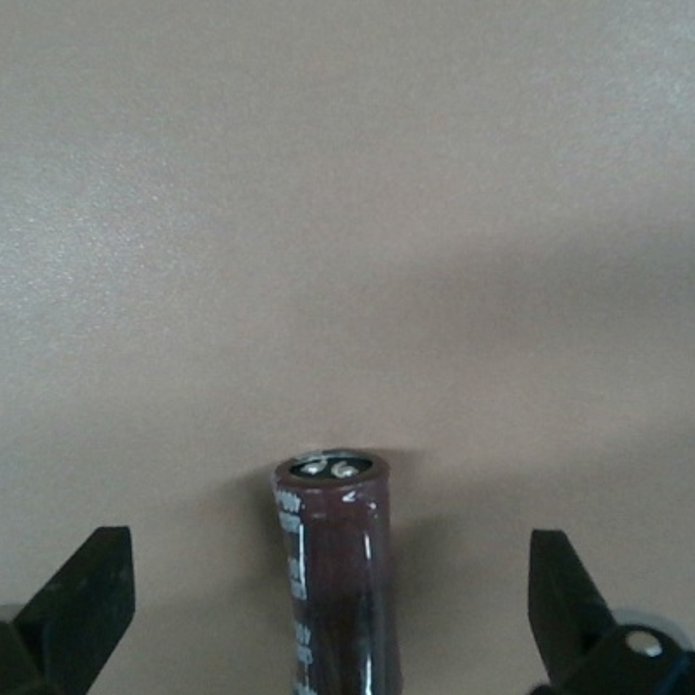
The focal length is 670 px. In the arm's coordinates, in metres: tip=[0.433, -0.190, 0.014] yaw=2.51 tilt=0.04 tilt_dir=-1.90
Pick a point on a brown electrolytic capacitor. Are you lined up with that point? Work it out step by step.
Brown electrolytic capacitor: at (335, 576)
Spot straight below the gripper: (330, 566)
Gap right in the picture ≈ 0.001 m
Gap up in the picture ≈ 0.000 m
Picture right, in the arm's axes = (cos(yaw), sin(yaw)) = (cos(2.51), sin(2.51)) = (-0.807, 0.590)
Picture up, in the arm's axes = (-sin(yaw), cos(yaw)) = (-0.590, -0.807)
Move = gap right × picture right + gap up × picture up = 0.001 × (-0.807, 0.590) + 0.000 × (-0.590, -0.807) = (-0.001, 0.001) m
Target = tip + move = (0.433, -0.190) + (-0.001, 0.001) = (0.432, -0.189) m
Distance to move = √((-0.001)² + 0.001²) = 0.001 m
Lined up (within 0.02 m)? 0.001 < 0.02, so yes
